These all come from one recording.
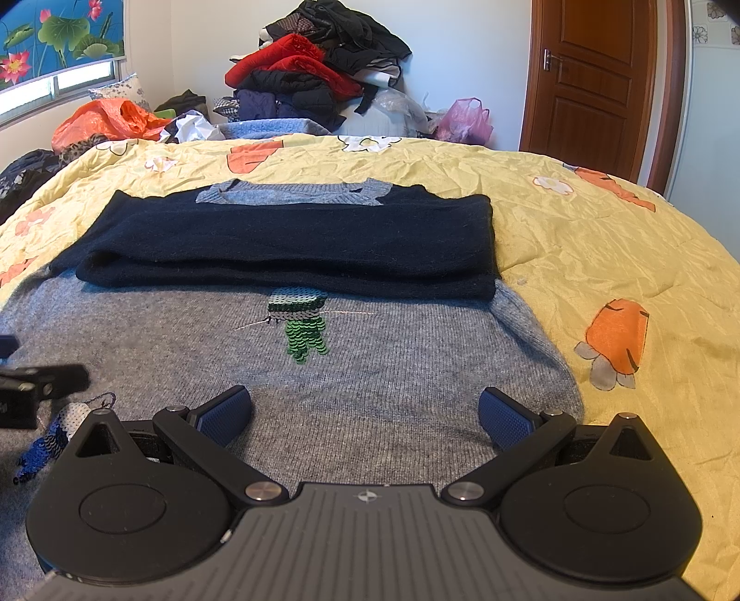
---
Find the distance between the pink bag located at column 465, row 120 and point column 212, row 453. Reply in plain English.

It comes to 198.3 centimeters.

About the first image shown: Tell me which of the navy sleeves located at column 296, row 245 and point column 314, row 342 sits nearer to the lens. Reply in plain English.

Point column 314, row 342, it seems.

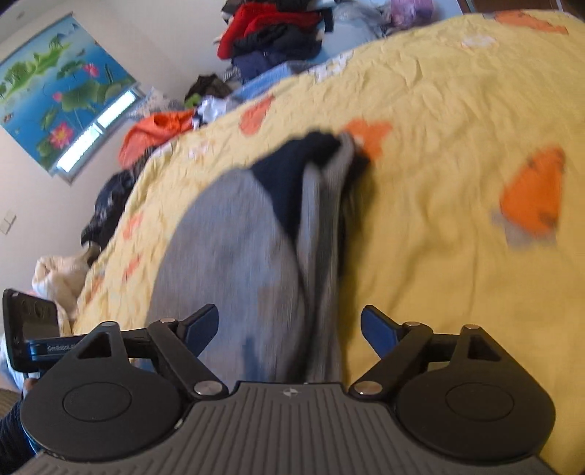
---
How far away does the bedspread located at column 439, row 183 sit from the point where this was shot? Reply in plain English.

Close to 17.1 centimeters.

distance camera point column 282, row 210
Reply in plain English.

The depth is 18.7 centimeters.

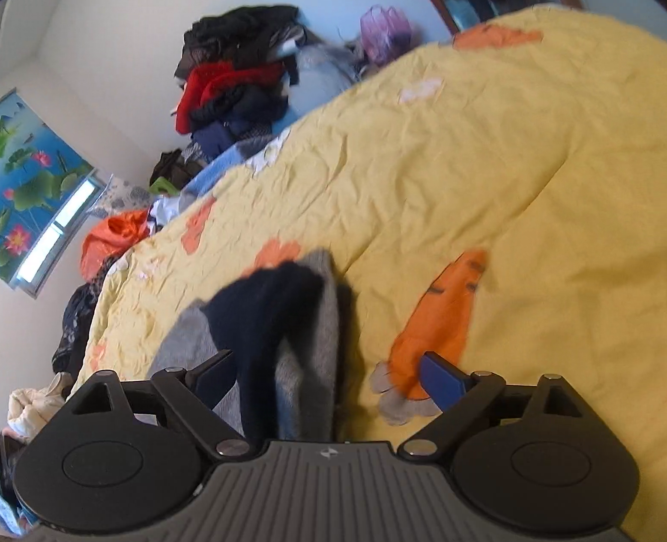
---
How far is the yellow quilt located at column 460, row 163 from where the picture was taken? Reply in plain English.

Somewhere near 21.6 centimeters.

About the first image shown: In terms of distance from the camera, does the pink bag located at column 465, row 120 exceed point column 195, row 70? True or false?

false

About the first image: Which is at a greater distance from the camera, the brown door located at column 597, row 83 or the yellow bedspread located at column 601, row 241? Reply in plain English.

It would be the brown door.

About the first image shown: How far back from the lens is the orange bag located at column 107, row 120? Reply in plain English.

Maybe 65.5 centimeters.

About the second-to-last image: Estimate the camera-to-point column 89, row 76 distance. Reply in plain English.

Close to 161.9 centimeters.

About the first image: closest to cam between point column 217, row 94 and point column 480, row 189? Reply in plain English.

The nearer one is point column 480, row 189.

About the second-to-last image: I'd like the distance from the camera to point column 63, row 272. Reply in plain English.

68.1 centimeters or so.

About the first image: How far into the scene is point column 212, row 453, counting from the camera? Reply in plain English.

I'd say 6.6 centimeters.

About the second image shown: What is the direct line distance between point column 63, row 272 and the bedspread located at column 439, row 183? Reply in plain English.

Estimated: 101.7 centimeters.

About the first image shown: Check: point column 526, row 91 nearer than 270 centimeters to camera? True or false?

true

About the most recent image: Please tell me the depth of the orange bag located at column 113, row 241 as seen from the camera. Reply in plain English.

Roughly 89.7 centimeters from the viewpoint.

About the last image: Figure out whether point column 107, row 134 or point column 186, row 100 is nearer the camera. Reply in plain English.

Point column 186, row 100 sits closer.

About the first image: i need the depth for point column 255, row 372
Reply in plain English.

The depth is 15.6 centimeters.

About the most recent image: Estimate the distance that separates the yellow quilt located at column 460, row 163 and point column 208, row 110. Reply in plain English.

Around 156.9 centimeters, point to point.

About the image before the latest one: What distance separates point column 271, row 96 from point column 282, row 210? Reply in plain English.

It's about 45.3 centimeters.

